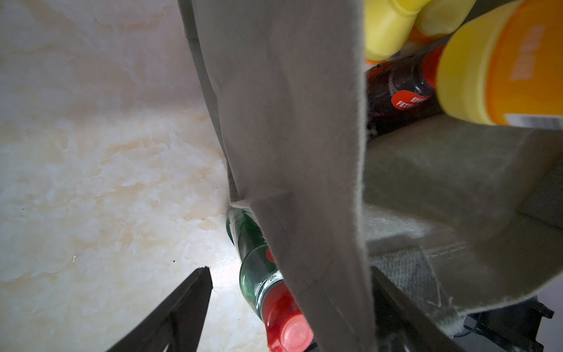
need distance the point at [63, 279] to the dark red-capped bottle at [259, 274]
About 26.5 centimetres.

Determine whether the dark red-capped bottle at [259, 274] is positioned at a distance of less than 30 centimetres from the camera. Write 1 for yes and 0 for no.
1

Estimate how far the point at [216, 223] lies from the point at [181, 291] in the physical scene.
About 22.2 centimetres.

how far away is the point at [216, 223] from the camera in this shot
It's 28.7 centimetres away.

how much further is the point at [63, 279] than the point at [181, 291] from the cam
Close to 15.9 centimetres.

